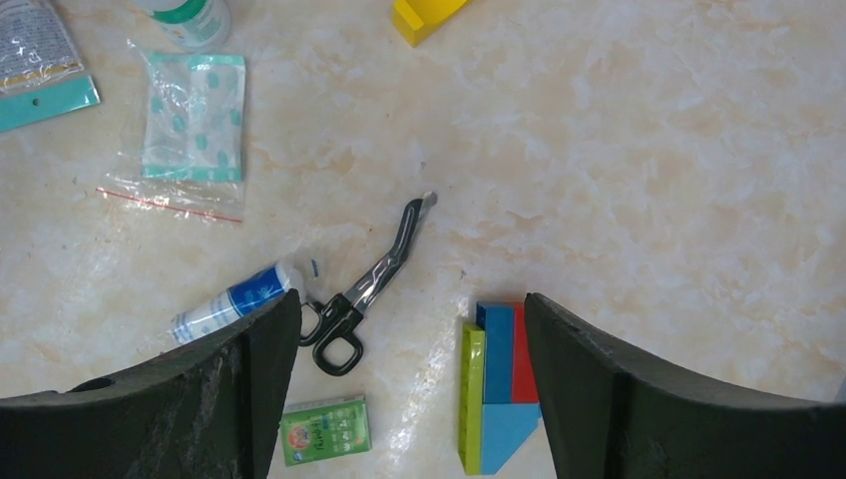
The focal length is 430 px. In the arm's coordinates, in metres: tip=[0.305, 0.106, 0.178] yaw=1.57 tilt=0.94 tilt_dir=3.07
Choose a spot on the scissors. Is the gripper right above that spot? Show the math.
Scissors: at (342, 311)
Spot straight below the gripper: (394, 285)
Offset right in the image ≈ -0.036 m
Offset up in the image ≈ -0.019 m
Image right, in the arm's axes = (cos(yaw), sin(yaw)) = (cos(1.57), sin(1.57)) = (0.001, 1.000)
Image up, in the arm's axes = (-sin(yaw), cos(yaw)) = (-1.000, 0.001)
Move = offset right × image right + offset up × image up = -0.036 × (0.001, 1.000) + (-0.019) × (-1.000, 0.001) = (0.019, -0.036) m
Goal = tip + move = (0.305, 0.106) + (0.019, -0.036) = (0.324, 0.070) m
Length of the move = √(0.019² + (-0.036)²) = 0.041 m
Lined up (within 0.02 m)? 0.041 ≥ 0.02, so no
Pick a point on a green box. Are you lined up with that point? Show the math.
Green box: at (324, 429)
Spot straight below the gripper: (394, 285)
Offset right in the image ≈ -0.047 m
Offset up in the image ≈ -0.097 m
Image right, in the arm's axes = (cos(yaw), sin(yaw)) = (cos(1.57), sin(1.57)) = (0.001, 1.000)
Image up, in the arm's axes = (-sin(yaw), cos(yaw)) = (-1.000, 0.001)
Move = offset right × image right + offset up × image up = -0.047 × (0.001, 1.000) + (-0.097) × (-1.000, 0.001) = (0.097, -0.047) m
Goal = tip + move = (0.305, 0.106) + (0.097, -0.047) = (0.402, 0.059) m
Length of the move = √(0.097² + (-0.047)²) = 0.108 m
Lined up (within 0.02 m)? 0.108 ≥ 0.02, so no
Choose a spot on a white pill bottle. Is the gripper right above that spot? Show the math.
White pill bottle: at (195, 20)
Spot straight below the gripper: (394, 285)
Offset right in the image ≈ -0.128 m
Offset up in the image ≈ 0.167 m
Image right, in the arm's axes = (cos(yaw), sin(yaw)) = (cos(1.57), sin(1.57)) = (0.001, 1.000)
Image up, in the arm's axes = (-sin(yaw), cos(yaw)) = (-1.000, 0.001)
Move = offset right × image right + offset up × image up = -0.128 × (0.001, 1.000) + 0.167 × (-1.000, 0.001) = (-0.167, -0.128) m
Goal = tip + move = (0.305, 0.106) + (-0.167, -0.128) = (0.138, -0.022) m
Length of the move = √((-0.167)² + (-0.128)²) = 0.210 m
Lined up (within 0.02 m)? 0.210 ≥ 0.02, so no
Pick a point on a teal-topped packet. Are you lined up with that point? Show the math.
Teal-topped packet: at (198, 82)
Spot straight below the gripper: (394, 285)
Offset right in the image ≈ -0.139 m
Offset up in the image ≈ 0.141 m
Image right, in the arm's axes = (cos(yaw), sin(yaw)) = (cos(1.57), sin(1.57)) = (0.001, 1.000)
Image up, in the arm's axes = (-sin(yaw), cos(yaw)) = (-1.000, 0.001)
Move = offset right × image right + offset up × image up = -0.139 × (0.001, 1.000) + 0.141 × (-1.000, 0.001) = (-0.141, -0.139) m
Goal = tip + move = (0.305, 0.106) + (-0.141, -0.139) = (0.164, -0.033) m
Length of the move = √((-0.141)² + (-0.139)²) = 0.198 m
Lined up (within 0.02 m)? 0.198 ≥ 0.02, so no
